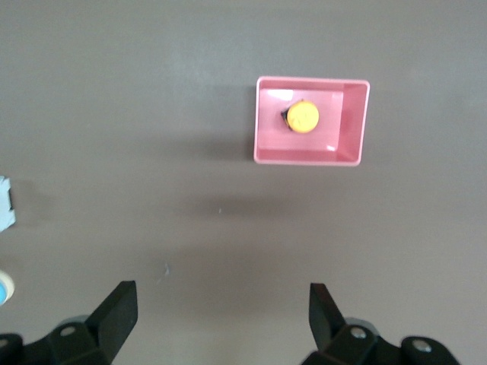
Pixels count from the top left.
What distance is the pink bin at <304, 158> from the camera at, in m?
Roughly 0.411 m from the viewpoint.
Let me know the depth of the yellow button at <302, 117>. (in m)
The camera is 0.364 m from the yellow button at <302, 117>.
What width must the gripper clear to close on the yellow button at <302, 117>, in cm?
Around 4.0 cm across.
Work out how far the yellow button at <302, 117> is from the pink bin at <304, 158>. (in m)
It comes to 0.067 m.
